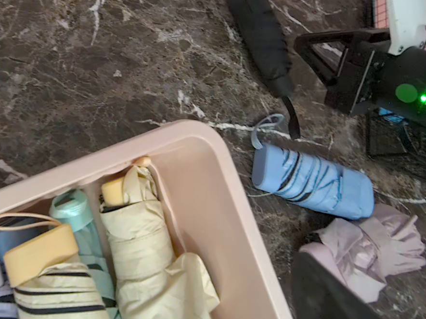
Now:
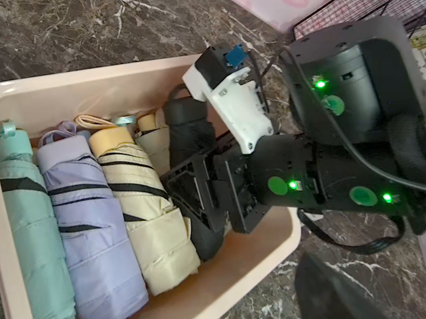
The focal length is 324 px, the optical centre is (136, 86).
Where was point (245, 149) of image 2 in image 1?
moved
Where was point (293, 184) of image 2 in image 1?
moved
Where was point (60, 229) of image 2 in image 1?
out of view
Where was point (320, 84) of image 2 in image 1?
moved
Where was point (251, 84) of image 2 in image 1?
moved
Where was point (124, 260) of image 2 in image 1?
out of view
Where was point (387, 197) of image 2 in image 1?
moved
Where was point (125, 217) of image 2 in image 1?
out of view
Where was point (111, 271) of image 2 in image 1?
out of view
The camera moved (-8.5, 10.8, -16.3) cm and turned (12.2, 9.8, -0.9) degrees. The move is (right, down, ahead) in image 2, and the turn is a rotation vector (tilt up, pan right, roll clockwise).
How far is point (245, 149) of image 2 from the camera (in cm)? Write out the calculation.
In image 1: it moved, so can't triangulate
Depth by eye ≈ 27.5 cm
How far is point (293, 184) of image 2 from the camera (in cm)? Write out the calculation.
In image 1: it moved, so can't triangulate
Depth by eye ≈ 23.9 cm
